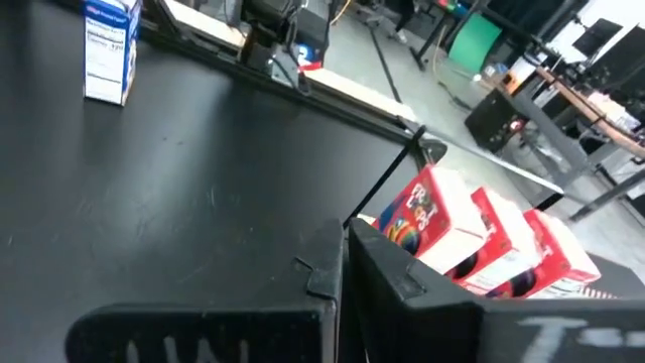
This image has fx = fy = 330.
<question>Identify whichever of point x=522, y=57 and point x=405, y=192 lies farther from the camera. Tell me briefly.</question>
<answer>Point x=522, y=57 is farther.</answer>
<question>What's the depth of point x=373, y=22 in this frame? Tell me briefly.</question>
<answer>That's 4.55 metres.</answer>
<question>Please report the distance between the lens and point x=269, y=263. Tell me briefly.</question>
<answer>0.35 metres from the camera.</answer>
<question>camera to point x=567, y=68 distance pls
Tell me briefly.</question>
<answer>It's roughly 3.39 metres from the lens.</answer>
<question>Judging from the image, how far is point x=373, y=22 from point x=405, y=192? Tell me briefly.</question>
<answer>Looks like 4.82 metres.</answer>
